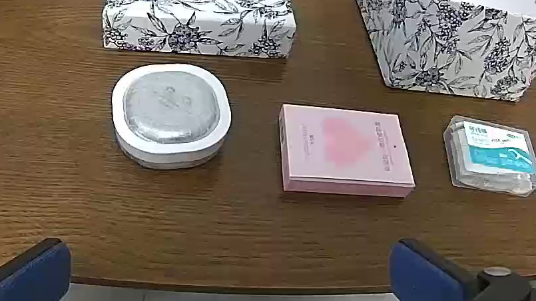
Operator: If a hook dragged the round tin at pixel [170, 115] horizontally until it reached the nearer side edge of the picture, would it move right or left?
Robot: Left
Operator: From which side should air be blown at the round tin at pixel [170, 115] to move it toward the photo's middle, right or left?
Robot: Left
